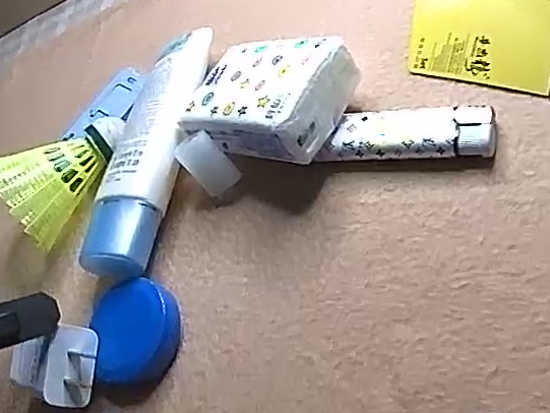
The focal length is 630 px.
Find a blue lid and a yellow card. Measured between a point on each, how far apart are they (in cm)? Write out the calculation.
Blue lid: pixel (138, 328), depth ~ 26.8 cm
Yellow card: pixel (507, 38), depth ~ 24.6 cm
Difference in the image plane ~ 20.2 cm
Depth difference = 26.8 - 24.6 = 2.2 cm
Distance = sqrt(difference in the image plane**2 + depth difference**2) = sqrt(20.2**2 + 2.2**2) = 20.3 cm
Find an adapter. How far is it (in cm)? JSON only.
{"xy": [65, 368], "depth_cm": 25.6}
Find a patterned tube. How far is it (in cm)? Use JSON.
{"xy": [411, 134], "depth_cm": 24.7}
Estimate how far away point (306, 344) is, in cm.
24.3
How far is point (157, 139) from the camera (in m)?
0.29
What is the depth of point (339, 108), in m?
0.26
